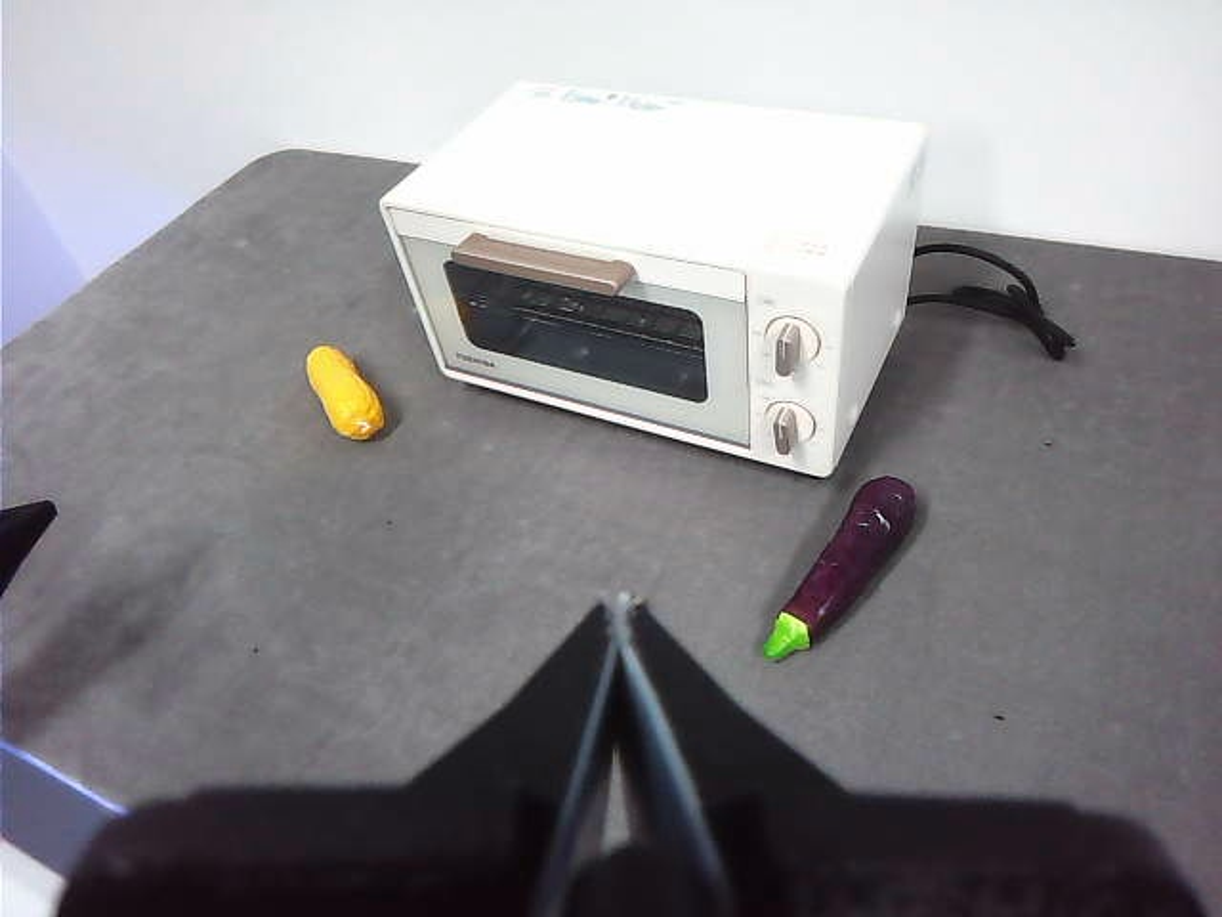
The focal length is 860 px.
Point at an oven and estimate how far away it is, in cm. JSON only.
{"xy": [669, 268], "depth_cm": 56.6}
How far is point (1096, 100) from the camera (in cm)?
75.2
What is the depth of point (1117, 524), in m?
0.621
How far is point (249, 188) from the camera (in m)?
1.100
